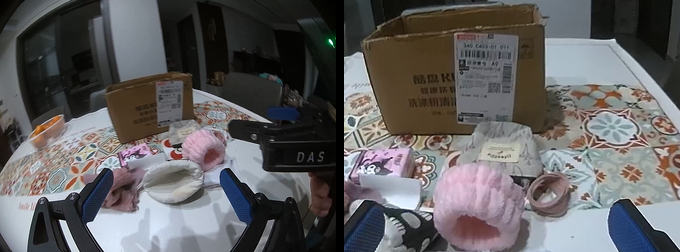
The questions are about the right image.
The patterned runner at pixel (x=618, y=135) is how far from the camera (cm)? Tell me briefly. Depth: 35.9 centimeters.
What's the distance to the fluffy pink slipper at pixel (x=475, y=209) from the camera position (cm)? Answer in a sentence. The depth is 20.0 centimeters.
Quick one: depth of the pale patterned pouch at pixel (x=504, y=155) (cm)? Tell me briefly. Roughly 32.2 centimeters.
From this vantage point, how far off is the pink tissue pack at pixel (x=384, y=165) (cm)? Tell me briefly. 30.1 centimeters or so.
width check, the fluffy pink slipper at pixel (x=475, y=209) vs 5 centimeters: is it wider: yes
